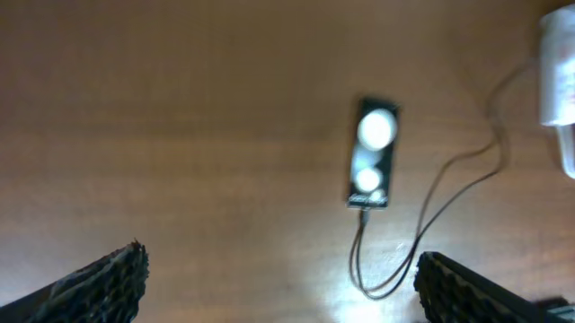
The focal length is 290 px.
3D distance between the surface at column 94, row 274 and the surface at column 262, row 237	0.332 metres
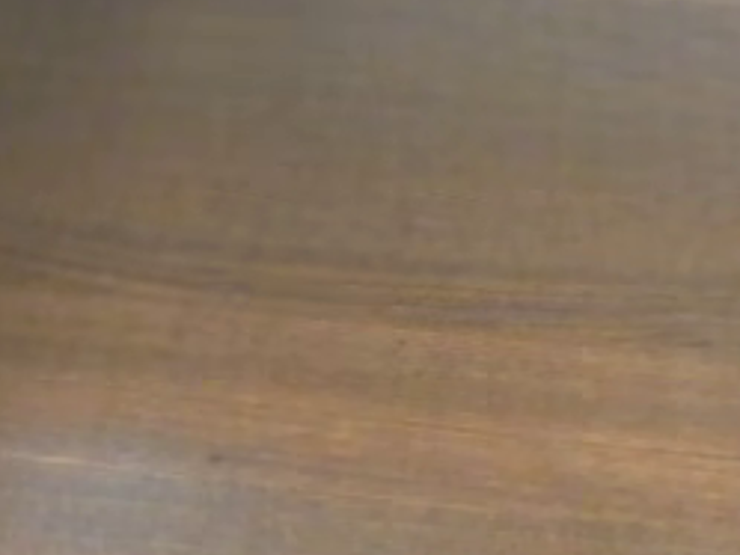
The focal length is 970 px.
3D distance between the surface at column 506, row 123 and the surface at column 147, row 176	0.214 metres
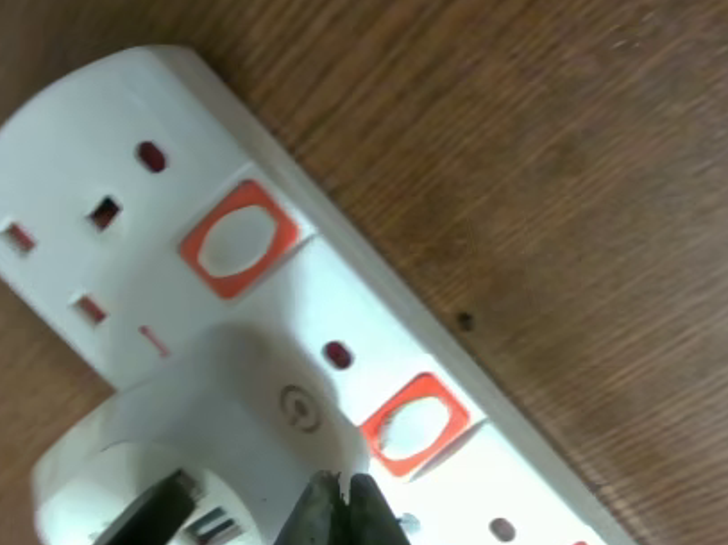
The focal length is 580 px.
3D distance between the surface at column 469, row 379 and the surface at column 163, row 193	0.077 metres
